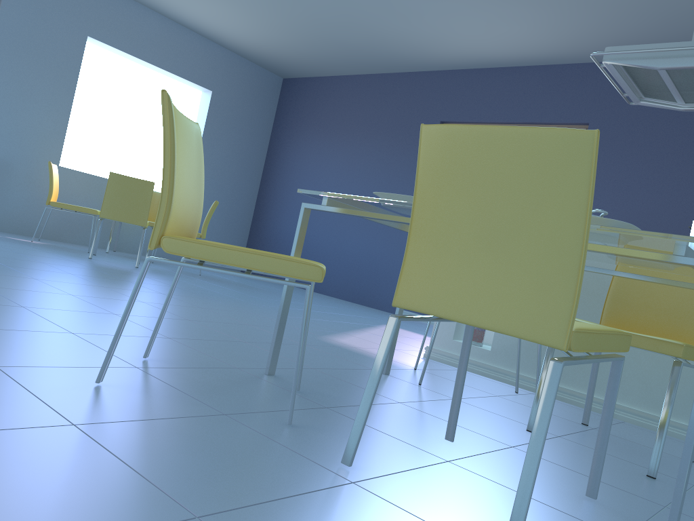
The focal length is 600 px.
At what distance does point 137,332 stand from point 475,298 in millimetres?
1412

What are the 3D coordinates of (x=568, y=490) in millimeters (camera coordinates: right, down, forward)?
(505, 524, 1372)

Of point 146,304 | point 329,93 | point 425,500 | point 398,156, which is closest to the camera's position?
point 425,500

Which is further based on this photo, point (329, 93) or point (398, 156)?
point (329, 93)

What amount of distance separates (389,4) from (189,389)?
4.15 metres

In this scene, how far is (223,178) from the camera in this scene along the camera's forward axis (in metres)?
7.16

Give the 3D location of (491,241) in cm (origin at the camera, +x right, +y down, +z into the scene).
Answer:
(26, -4, 110)

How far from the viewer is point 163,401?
1365mm

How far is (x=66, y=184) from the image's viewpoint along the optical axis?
5797 millimetres

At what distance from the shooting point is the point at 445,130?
1142 mm

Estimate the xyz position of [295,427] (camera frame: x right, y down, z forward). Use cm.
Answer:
(-12, 39, 139)

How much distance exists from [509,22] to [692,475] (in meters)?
3.84

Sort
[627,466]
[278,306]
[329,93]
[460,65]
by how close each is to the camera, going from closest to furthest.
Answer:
[627,466] → [278,306] → [460,65] → [329,93]

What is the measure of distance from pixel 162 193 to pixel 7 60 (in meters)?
4.88

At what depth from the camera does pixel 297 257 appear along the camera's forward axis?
1.71 metres

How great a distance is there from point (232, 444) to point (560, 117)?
4788 mm

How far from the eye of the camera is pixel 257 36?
20.6 ft

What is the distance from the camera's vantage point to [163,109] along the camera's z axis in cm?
140

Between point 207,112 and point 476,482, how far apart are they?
6256 mm

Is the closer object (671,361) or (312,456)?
(312,456)

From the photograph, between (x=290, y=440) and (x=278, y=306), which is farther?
(x=278, y=306)

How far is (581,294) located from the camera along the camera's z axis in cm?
271

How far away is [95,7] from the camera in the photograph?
226 inches
